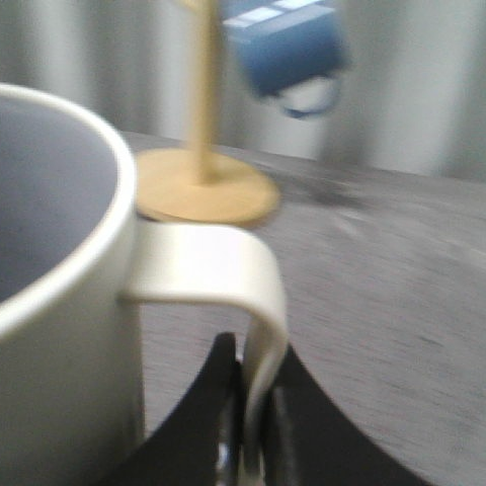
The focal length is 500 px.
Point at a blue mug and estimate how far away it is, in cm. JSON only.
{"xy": [290, 43], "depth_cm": 31.8}
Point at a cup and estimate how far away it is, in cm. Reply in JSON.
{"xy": [39, 262], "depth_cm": 11.4}
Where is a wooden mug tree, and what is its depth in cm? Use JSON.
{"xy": [190, 182], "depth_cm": 40.4}
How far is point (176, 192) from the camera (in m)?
0.389
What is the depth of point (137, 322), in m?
0.087
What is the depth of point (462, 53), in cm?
49.6
